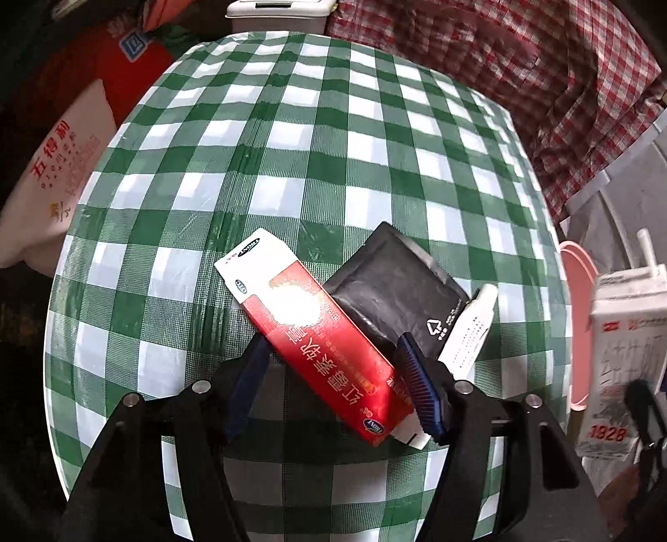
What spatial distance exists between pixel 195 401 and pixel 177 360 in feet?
0.207

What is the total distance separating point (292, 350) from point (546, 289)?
0.225 m

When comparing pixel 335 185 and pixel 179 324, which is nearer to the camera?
pixel 179 324

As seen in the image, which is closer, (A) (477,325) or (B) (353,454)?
(B) (353,454)

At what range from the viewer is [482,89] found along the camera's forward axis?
0.414 metres

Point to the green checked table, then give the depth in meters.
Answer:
[292,167], 0.164 meters

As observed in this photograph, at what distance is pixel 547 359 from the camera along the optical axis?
0.508ft

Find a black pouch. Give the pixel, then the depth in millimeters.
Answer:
(396,292), 148 millimeters

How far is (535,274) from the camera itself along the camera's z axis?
0.179 metres

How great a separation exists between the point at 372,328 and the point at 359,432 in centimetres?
5.7

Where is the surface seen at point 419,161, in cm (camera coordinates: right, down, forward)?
(7.1, -9.1, 19.0)

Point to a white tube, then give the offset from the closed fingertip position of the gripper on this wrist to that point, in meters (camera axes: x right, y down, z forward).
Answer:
(469, 329), offset (0.086, 0.002, 0.014)

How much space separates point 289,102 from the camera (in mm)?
186

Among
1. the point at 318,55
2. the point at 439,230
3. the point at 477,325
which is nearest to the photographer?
the point at 477,325

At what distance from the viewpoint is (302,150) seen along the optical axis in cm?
17.0

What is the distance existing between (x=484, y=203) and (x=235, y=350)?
0.219 m

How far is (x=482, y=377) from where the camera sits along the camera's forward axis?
14.2 cm

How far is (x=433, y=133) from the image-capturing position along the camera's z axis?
8.19 inches

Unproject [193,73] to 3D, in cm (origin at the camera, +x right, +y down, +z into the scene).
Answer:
(-15.4, -21.7, 18.5)

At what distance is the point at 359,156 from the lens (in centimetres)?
17.8
